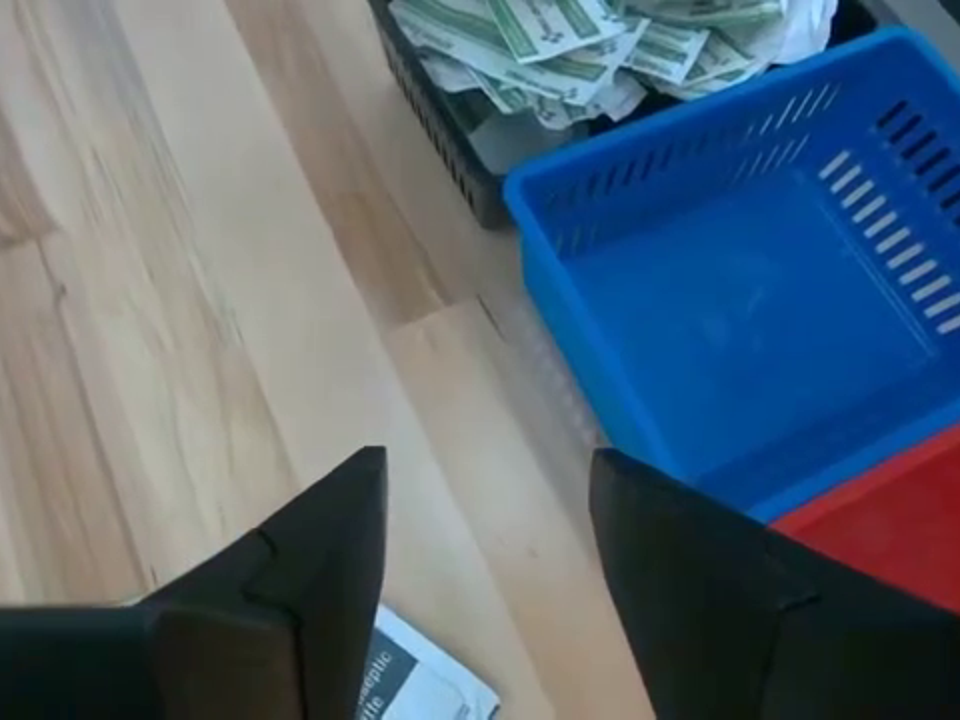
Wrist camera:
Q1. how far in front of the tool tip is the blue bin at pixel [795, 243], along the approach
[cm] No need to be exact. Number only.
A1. 15

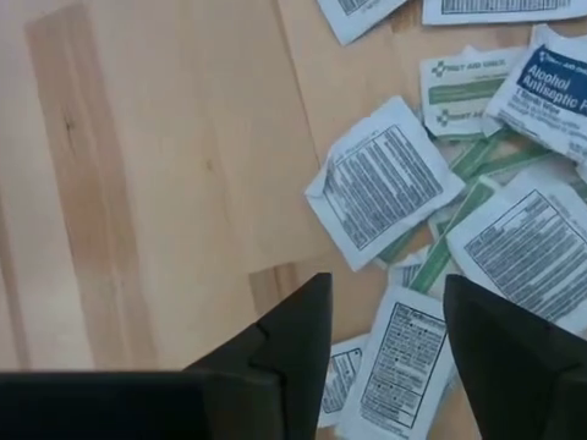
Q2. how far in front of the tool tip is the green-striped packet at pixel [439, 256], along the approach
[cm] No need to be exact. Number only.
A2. 5

